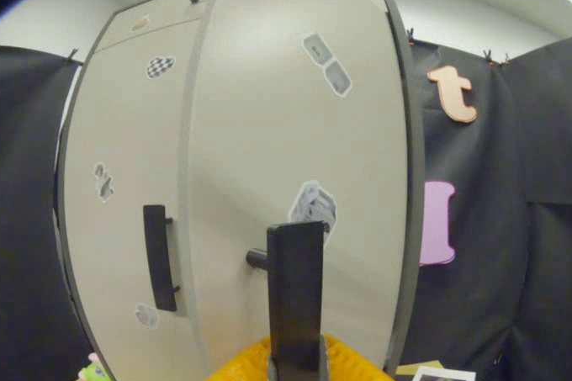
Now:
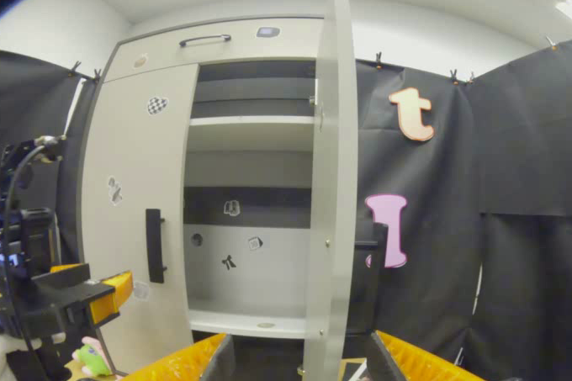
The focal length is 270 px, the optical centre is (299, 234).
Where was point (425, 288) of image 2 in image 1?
[471, 284]
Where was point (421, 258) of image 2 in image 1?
[468, 252]
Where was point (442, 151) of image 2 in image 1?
[486, 135]
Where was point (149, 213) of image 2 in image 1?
[148, 211]
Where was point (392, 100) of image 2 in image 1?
[431, 77]
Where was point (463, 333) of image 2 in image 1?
[506, 332]
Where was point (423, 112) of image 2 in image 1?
[464, 91]
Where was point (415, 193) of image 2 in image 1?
[462, 179]
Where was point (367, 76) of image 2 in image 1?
[399, 51]
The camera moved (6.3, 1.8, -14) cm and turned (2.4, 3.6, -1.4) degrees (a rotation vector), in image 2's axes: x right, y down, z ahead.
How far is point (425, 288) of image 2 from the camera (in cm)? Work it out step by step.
Same point in image 1: (471, 284)
Lens distortion: too large to triangulate
Estimated depth ≈ 103.4 cm
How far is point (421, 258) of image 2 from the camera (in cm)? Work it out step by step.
Same point in image 1: (468, 252)
Lens distortion: too large to triangulate
Estimated depth ≈ 101.9 cm
